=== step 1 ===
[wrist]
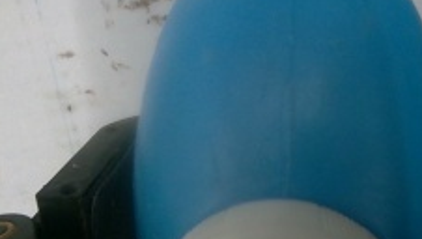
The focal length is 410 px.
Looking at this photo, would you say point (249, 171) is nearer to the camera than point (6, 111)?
yes
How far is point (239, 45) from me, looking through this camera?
2.8 inches.
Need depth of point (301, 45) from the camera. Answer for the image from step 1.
Somewhere near 2.7 inches.
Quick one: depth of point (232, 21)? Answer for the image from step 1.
2.9 inches, roughly.
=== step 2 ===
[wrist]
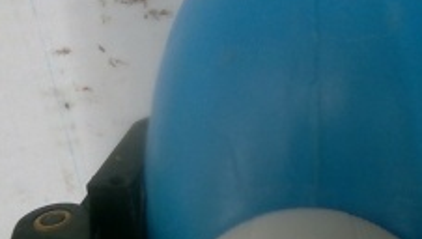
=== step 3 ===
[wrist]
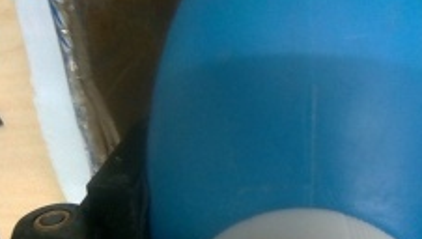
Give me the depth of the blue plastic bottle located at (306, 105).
It's about 2.6 inches away.
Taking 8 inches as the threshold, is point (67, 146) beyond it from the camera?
yes
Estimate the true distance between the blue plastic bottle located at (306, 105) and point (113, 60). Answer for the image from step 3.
That's roughly 2.1 inches.
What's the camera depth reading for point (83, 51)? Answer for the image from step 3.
Looks like 3.4 inches.
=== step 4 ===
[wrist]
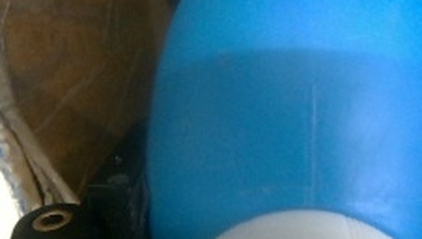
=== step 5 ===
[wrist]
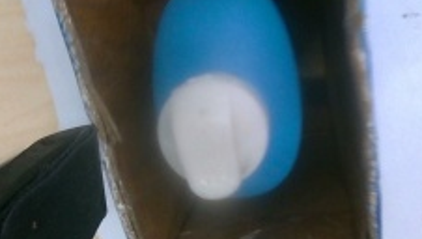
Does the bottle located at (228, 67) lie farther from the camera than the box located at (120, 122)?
no
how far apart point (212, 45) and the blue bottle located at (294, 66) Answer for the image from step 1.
Straight line: 0.6 inches.
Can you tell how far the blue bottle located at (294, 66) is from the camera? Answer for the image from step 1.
Its depth is about 2.7 inches.
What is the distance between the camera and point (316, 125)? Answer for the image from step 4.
2.5 inches or so.
